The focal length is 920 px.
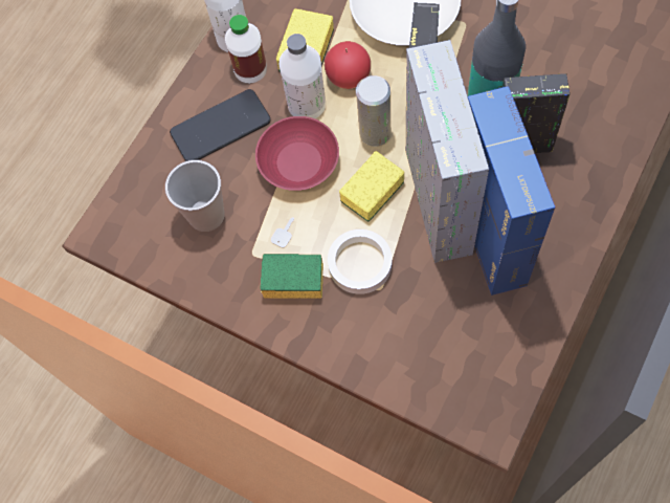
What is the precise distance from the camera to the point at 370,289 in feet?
4.632

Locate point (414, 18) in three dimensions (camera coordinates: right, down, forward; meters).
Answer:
(0.119, -0.350, 1.389)

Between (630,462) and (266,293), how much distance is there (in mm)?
1072

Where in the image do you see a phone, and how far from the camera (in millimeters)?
[220,126], 1547 millimeters

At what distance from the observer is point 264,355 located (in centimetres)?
219.9

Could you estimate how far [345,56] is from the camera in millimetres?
1508

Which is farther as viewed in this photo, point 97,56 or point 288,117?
point 97,56

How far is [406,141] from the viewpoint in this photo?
147.0cm

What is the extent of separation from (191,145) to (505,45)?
54.1cm

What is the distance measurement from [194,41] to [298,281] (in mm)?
1370

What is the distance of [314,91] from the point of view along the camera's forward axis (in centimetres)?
148.0

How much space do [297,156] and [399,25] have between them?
306mm

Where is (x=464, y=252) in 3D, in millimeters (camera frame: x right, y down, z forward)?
(198, 1, 1417)

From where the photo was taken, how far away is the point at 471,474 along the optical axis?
206.2 centimetres

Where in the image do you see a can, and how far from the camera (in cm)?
(374, 110), 141.4 cm

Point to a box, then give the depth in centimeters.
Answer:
(540, 106), 136.7 centimeters

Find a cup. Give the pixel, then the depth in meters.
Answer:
(196, 192), 1.477 meters

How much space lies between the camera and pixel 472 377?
4.466 ft

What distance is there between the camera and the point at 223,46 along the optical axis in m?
1.604

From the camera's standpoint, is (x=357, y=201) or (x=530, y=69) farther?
(x=530, y=69)
